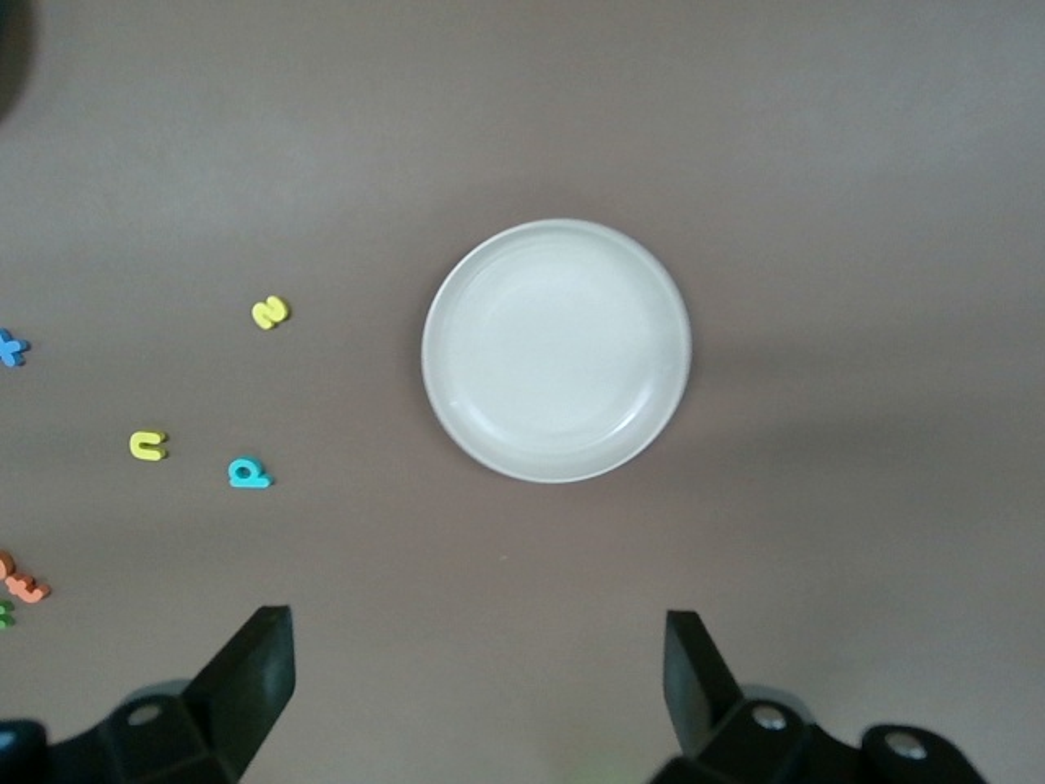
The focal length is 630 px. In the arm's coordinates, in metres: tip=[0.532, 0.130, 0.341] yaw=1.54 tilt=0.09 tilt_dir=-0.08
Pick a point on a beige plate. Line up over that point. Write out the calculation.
Beige plate: at (557, 351)
Where the gripper would land: (510, 381)
Offset right in the image ≈ 0.037 m
Offset up in the image ≈ 0.022 m
Image right, in the arm's axes = (cos(yaw), sin(yaw)) = (cos(1.54), sin(1.54)) = (0.031, 1.000)
Image up, in the arm's axes = (-sin(yaw), cos(yaw)) = (-1.000, 0.031)
Move = offset right × image right + offset up × image up = 0.037 × (0.031, 1.000) + 0.022 × (-1.000, 0.031) = (-0.021, 0.038) m
Target = tip + move = (0.532, 0.130) + (-0.021, 0.038) = (0.511, 0.168) m
Length of the move = √((-0.021)² + 0.038²) = 0.043 m
Lined up before the move (within 0.02 m)? 0.043 ≥ 0.02, so no
